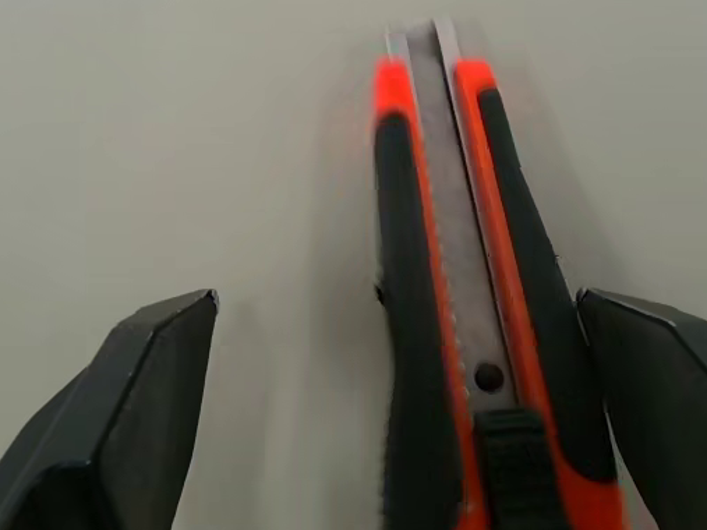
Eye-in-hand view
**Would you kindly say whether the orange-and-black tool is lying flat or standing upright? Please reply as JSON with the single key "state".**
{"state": "lying flat"}

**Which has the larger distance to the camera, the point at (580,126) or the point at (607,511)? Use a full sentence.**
Of the point at (580,126) and the point at (607,511), the one farther from the camera is the point at (580,126).

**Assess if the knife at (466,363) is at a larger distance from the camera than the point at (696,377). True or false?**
true

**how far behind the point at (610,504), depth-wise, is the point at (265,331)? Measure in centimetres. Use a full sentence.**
Taking the point at (610,504) as the reference, the point at (265,331) is farther away by 3.5cm.

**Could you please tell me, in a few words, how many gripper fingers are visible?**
Two gripper fingers

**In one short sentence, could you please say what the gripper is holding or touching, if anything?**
The gripper isn't grasping anything, though its right finger appears to be against or very close to the side of the utility knife.

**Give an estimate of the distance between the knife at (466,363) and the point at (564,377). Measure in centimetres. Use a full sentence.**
The real-world distance between the knife at (466,363) and the point at (564,377) is approximately 1.6cm.

